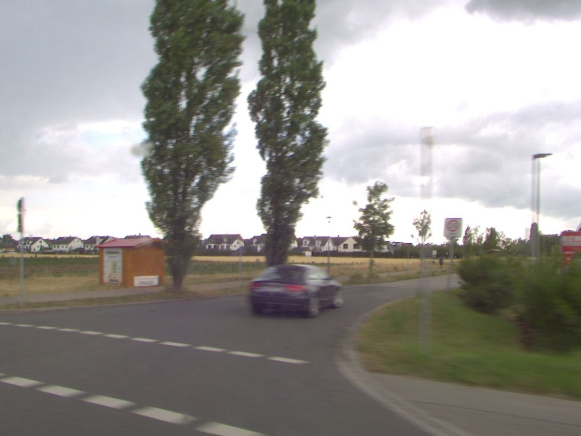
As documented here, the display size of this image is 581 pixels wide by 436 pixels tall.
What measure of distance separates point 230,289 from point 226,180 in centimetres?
536

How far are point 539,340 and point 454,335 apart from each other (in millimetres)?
2233

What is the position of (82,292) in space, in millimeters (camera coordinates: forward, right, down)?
(18333, -8282, 2812)

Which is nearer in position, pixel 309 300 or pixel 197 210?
pixel 309 300

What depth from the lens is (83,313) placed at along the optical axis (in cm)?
1294

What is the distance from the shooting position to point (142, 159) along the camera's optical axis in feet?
59.6

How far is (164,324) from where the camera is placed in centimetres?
1091

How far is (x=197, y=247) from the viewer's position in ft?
60.5

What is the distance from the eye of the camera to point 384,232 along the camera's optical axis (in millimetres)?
35623

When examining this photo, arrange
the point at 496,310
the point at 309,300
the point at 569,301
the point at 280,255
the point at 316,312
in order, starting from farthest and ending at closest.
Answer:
the point at 280,255, the point at 496,310, the point at 316,312, the point at 309,300, the point at 569,301

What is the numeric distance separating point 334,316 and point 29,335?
26.1 ft

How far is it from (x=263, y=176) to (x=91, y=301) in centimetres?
1135

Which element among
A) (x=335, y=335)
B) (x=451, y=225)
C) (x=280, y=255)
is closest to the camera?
(x=335, y=335)

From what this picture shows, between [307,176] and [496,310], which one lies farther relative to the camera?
[307,176]

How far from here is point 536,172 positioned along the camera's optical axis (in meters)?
23.3

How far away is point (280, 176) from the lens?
2325 cm

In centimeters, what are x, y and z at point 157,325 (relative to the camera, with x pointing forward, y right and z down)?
(1058, -304, 235)

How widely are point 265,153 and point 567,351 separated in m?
17.0

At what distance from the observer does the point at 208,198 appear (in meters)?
18.1

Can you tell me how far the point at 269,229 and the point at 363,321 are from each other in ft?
40.8

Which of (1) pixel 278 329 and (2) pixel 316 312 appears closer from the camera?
(1) pixel 278 329

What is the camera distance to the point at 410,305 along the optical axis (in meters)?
16.1

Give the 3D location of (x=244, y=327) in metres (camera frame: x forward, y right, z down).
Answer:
(10.93, -1.09, 2.45)
